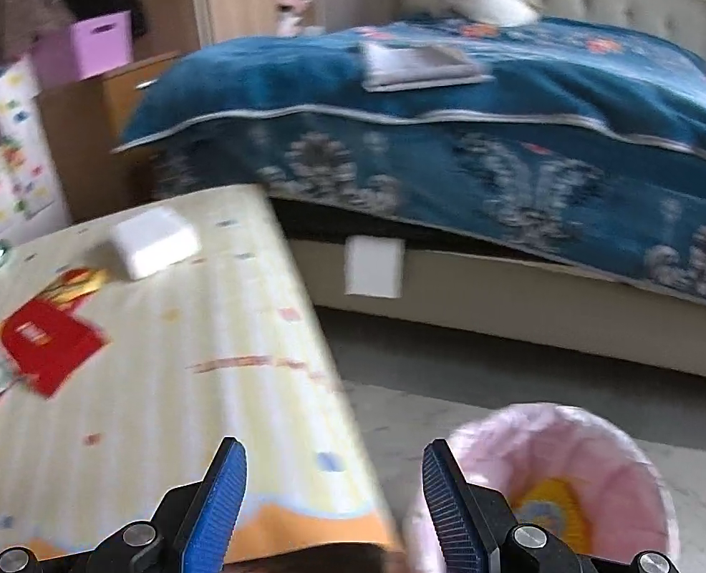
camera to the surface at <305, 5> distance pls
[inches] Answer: 79.6 in
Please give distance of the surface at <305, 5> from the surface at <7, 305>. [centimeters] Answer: 226.2 cm
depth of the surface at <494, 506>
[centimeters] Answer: 8.3 cm
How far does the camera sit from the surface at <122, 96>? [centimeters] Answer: 124.5 cm
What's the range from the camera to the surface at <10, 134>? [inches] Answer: 47.4 in
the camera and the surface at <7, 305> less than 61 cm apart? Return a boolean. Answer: true
